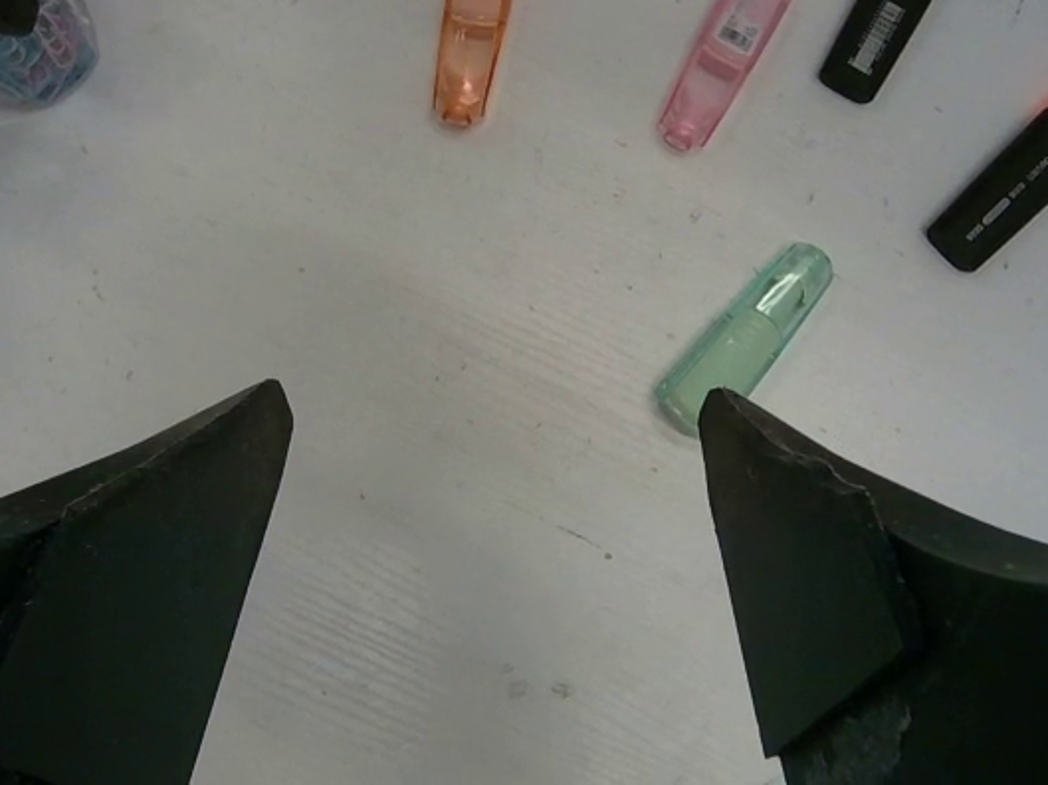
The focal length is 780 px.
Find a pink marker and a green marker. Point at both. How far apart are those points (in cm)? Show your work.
Pink marker: at (732, 22), depth ≈ 30.2 cm
Green marker: at (745, 334), depth ≈ 28.1 cm
Difference across the image ≈ 12.1 cm
Depth difference = 30.2 - 28.1 = 2.1 cm
Distance = √(difference across the image² + depth difference²) = √(12.1² + 2.1²) = 12.3 cm
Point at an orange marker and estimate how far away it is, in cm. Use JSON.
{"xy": [478, 0], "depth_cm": 30.0}
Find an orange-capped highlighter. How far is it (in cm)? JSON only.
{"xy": [1031, 171], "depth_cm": 29.6}
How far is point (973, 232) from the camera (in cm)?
29.3
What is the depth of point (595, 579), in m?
0.276
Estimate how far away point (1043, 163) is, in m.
0.297
